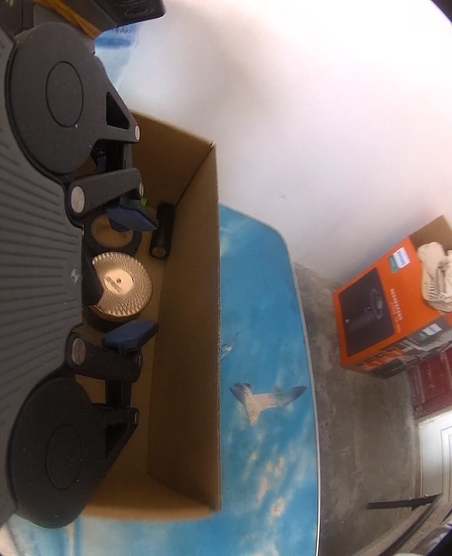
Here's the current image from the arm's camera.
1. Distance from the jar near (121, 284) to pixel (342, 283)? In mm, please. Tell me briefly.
About 1352mm, straight-line.
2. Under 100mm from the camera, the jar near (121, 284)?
no
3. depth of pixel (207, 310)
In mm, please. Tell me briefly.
Depth: 145mm.
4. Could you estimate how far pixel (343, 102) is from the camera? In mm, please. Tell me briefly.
Close to 609mm.
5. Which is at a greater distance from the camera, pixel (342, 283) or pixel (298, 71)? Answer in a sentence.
Pixel (342, 283) lies farther out.
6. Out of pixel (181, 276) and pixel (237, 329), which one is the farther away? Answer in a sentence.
I'd go with pixel (237, 329).
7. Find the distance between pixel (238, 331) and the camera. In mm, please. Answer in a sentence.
Pixel (238, 331) sits about 284mm away.
